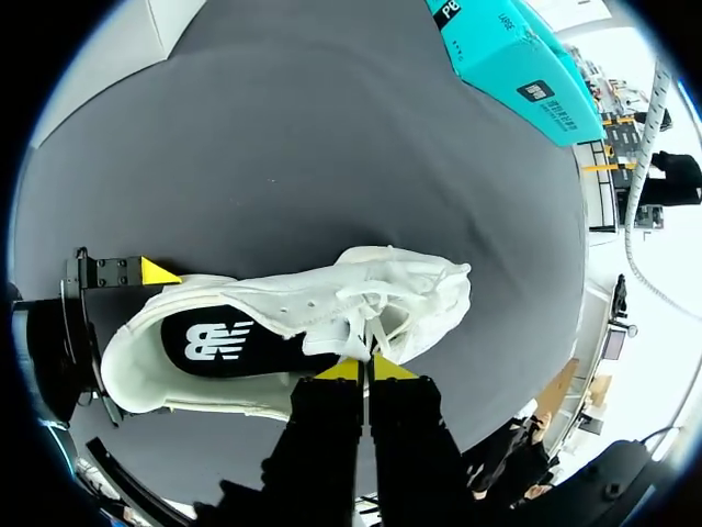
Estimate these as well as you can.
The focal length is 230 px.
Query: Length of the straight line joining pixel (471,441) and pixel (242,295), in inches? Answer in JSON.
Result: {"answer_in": 19.5}
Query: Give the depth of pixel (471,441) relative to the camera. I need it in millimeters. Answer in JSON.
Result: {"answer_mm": 339}
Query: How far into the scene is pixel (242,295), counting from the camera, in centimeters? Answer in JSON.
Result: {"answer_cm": 10.2}
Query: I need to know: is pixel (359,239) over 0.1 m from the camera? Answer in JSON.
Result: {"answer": true}
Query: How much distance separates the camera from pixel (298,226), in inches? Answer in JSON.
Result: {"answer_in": 7.4}
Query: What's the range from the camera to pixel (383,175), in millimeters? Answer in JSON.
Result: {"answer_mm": 210}
